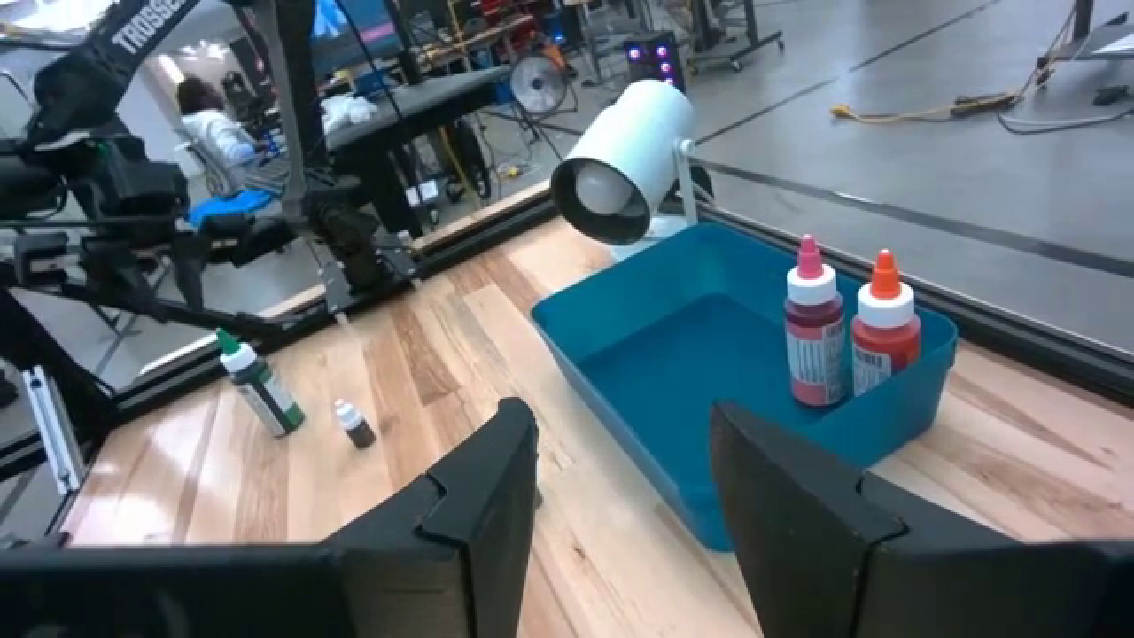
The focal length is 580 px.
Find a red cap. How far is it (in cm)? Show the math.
Location: (883, 277)
Edges: (885, 250), (885, 298)
Span in pixels = 298 - 250 = 48 px
True span ≈ 2.6 cm
Distance from the camera = focal length × true span / span in pixels = 580 × 2.6 / 48 = 31.4 cm
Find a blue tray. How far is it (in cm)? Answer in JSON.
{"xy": [663, 328], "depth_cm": 52.5}
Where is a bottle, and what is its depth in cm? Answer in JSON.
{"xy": [812, 307], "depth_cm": 34.9}
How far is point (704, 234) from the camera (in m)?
0.526
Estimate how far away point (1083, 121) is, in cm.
250.4
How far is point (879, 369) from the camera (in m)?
0.329
